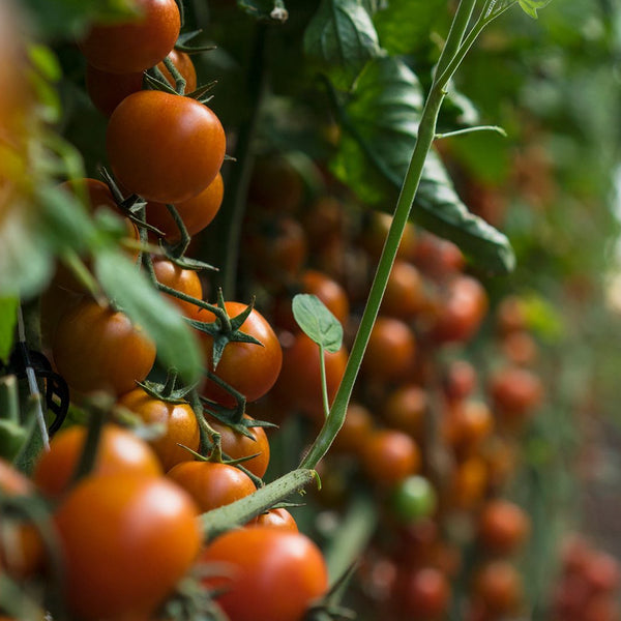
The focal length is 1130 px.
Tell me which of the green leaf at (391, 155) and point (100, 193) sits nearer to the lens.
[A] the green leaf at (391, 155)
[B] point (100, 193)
B
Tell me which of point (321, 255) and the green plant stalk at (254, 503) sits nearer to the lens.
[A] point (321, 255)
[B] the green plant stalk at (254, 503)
B
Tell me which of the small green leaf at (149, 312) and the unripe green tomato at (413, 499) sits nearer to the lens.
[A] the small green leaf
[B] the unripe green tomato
A
